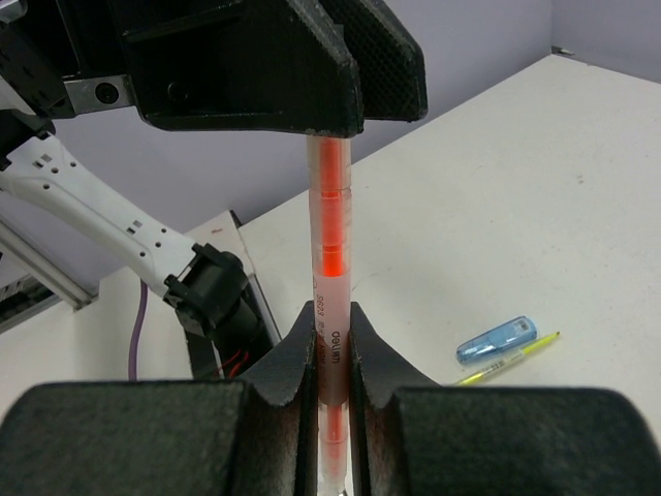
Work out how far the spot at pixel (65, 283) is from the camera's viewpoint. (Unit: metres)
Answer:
About 0.672 m
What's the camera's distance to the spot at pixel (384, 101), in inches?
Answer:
About 3.0 in
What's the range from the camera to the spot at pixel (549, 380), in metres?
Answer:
About 0.391 m
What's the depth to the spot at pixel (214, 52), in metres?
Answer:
About 0.098 m
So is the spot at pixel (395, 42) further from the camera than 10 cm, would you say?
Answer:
No
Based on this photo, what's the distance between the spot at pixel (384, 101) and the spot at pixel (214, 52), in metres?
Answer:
About 0.049 m
